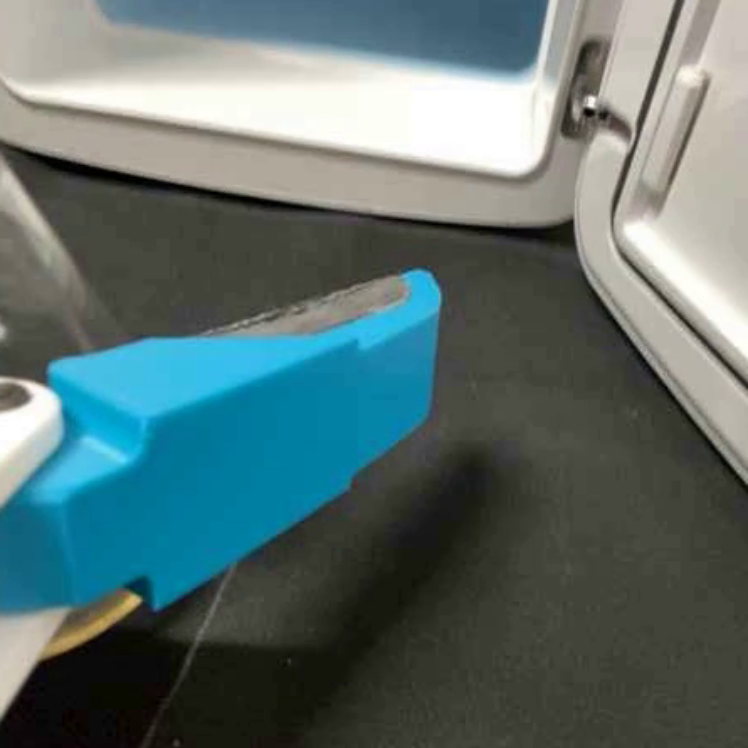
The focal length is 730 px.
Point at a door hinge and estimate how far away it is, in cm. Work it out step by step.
Pixel: (590, 113)
Edges: (597, 128), (602, 39)
Span in the image = sqrt((602 - 597)^2 + (128 - 39)^2) = 89 px
True span: about 2.9 cm
Depth = focal length * true span / span in the image = 730 * 2.9 / 89 = 23.8 cm
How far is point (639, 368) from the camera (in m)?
0.25
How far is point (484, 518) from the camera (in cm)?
19.6
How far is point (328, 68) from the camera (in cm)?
33.4
